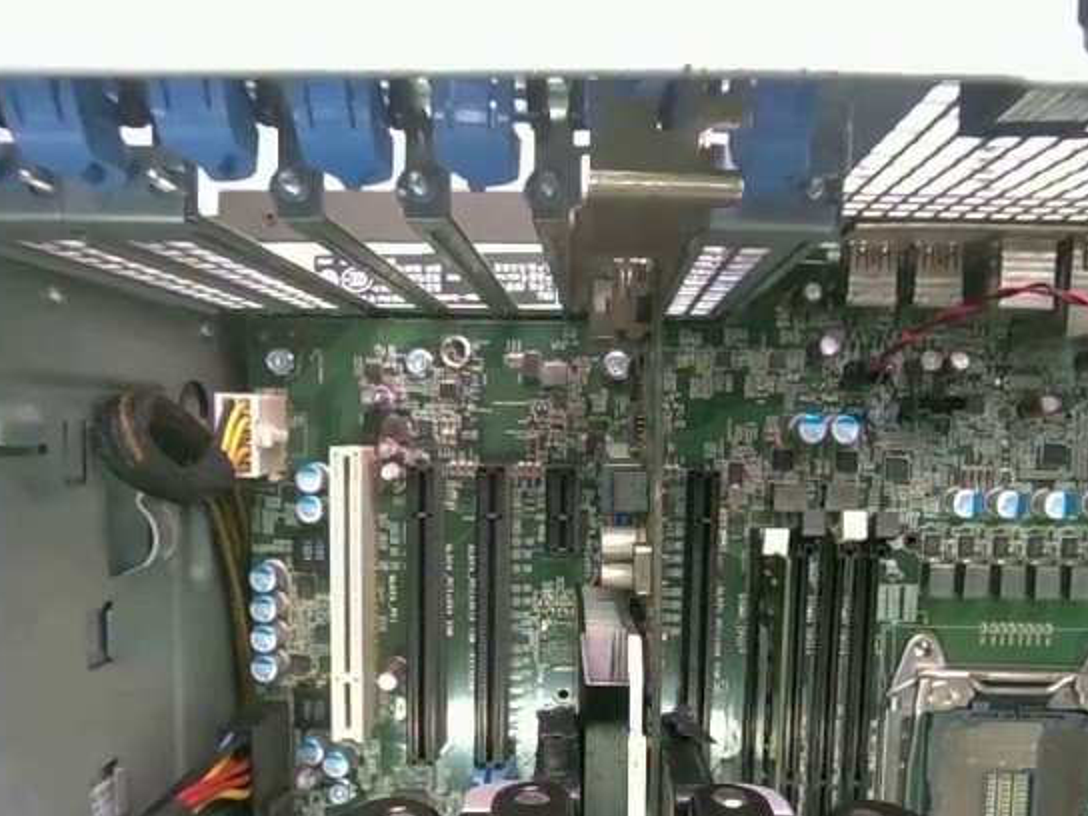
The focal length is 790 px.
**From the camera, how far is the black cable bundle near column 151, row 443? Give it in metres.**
0.176 m

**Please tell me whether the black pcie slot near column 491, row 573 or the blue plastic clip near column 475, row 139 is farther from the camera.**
The black pcie slot

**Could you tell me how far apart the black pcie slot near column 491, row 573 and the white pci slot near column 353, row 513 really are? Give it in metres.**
0.044 m

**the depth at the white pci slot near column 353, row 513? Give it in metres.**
0.224 m

